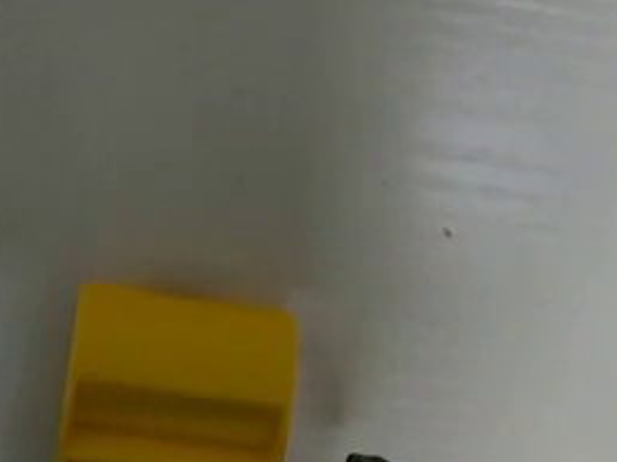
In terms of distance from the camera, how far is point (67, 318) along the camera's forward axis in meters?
0.14

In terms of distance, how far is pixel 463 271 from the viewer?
142 millimetres

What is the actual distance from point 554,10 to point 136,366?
0.07 m

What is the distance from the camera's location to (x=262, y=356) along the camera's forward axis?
0.13 m

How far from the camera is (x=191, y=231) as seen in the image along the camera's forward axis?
5.23 inches

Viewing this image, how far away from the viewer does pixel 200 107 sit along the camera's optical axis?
0.402 ft

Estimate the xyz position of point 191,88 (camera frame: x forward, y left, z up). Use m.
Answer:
(0.121, 0.015, 0.018)

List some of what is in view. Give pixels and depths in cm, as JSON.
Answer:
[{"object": "yellow brick", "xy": [174, 394], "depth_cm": 12.6}]

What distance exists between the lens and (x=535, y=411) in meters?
0.16

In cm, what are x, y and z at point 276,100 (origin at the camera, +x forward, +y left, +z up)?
(12.3, 0.4, 1.7)

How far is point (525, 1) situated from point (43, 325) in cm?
8.1

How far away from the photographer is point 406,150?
0.13 m

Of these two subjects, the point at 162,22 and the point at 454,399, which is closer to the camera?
the point at 162,22

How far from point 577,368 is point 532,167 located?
40mm

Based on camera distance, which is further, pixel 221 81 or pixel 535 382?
pixel 535 382

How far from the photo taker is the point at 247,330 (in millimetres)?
133

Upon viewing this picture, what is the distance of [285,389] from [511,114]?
0.154 feet
